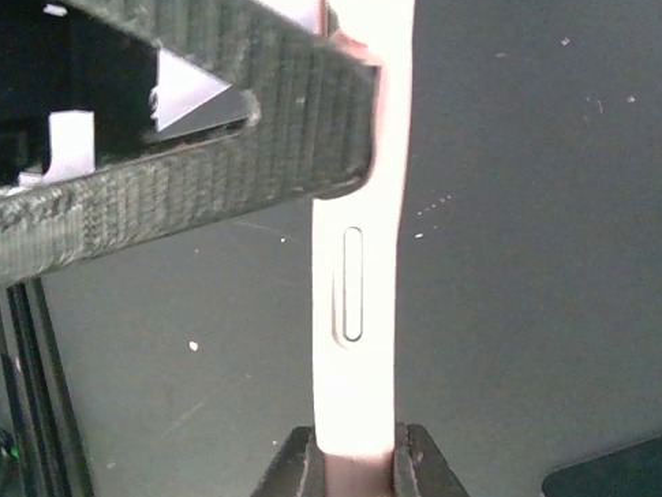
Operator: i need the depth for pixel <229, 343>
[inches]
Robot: 16.7 inches
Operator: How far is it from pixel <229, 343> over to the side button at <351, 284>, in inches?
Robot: 14.2 inches
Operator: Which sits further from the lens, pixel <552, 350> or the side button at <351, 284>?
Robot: pixel <552, 350>
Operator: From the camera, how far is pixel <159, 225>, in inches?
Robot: 2.7 inches
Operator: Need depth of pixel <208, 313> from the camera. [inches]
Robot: 17.5 inches
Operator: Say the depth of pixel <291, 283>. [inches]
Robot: 17.1 inches
